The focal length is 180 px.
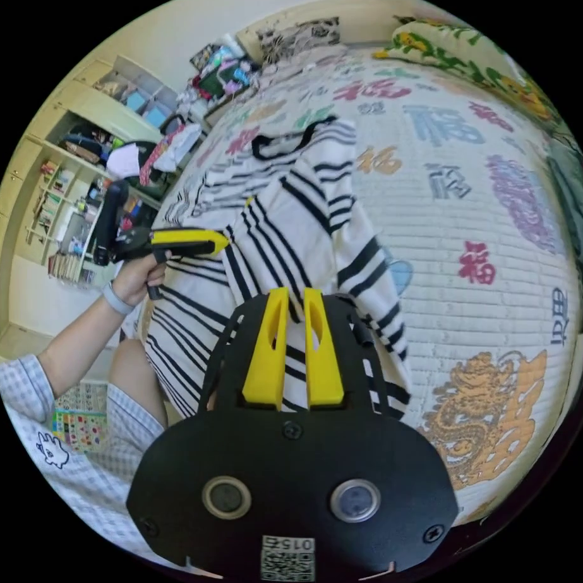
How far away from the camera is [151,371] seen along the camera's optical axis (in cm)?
39.2

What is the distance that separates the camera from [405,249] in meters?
0.16

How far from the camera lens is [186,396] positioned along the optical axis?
10.69 inches

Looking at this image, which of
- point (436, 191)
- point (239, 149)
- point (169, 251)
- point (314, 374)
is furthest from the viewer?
point (239, 149)

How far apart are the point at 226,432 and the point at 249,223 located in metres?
0.28

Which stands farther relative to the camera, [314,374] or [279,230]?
[279,230]

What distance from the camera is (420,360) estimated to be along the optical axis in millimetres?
134

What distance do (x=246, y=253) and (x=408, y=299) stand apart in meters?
0.22

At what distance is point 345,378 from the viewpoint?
0.207 feet

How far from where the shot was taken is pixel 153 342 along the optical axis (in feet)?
1.24

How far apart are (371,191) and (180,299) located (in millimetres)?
390

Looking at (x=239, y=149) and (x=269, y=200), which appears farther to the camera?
(x=239, y=149)

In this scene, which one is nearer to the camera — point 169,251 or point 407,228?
point 407,228

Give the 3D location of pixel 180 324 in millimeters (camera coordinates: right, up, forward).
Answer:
(-227, -67, 317)

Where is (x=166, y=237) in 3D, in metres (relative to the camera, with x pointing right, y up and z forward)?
(-0.177, 0.076, 0.207)

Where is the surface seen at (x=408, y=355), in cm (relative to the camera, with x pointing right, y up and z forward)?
(11.2, -6.0, 14.0)

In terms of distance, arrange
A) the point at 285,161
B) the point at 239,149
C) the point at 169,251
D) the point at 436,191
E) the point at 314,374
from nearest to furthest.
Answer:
1. the point at 314,374
2. the point at 436,191
3. the point at 169,251
4. the point at 285,161
5. the point at 239,149

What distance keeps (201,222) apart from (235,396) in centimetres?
42.8

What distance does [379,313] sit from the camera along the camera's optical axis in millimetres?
146

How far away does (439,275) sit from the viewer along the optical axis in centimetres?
13.9

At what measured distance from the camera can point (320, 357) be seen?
0.07 m

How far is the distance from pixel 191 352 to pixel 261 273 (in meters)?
0.20

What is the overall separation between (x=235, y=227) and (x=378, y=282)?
9.63 inches
